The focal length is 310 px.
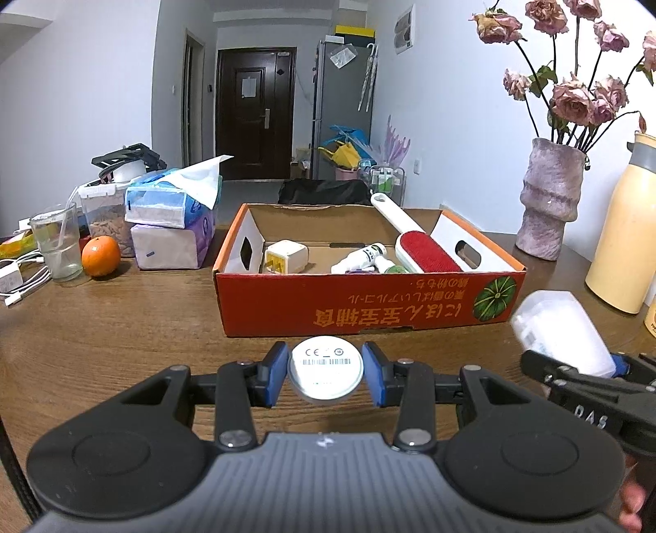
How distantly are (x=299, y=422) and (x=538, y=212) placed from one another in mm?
581

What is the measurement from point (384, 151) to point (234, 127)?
2.796 m

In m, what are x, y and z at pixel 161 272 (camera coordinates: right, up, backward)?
(-0.234, 0.002, -0.390)

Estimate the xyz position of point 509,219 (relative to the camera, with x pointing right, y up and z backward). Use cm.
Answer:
(68.1, 19.9, -98.2)

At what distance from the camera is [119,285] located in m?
0.348

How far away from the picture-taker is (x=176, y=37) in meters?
2.112

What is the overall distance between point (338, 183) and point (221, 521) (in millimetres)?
1592

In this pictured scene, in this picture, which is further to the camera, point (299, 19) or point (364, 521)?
point (299, 19)

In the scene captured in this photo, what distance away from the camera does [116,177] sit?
1.272 ft

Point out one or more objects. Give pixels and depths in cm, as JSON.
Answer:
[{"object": "brush", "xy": [414, 242], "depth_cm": 38.5}, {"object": "box", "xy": [369, 308], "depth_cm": 28.4}, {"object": "plug", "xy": [286, 257], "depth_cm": 37.9}, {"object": "bottle", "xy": [361, 258], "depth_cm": 40.2}, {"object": "table", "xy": [123, 328], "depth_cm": 27.6}, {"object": "disc", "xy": [326, 372], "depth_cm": 12.8}]

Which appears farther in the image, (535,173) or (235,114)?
(235,114)

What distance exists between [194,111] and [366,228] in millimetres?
3825

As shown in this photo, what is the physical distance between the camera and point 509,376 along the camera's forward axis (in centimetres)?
24.8

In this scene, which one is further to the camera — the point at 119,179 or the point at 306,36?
the point at 306,36

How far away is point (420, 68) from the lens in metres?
1.575

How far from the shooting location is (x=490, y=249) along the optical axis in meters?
0.361

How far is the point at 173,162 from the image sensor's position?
107.25 inches

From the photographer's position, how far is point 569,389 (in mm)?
120
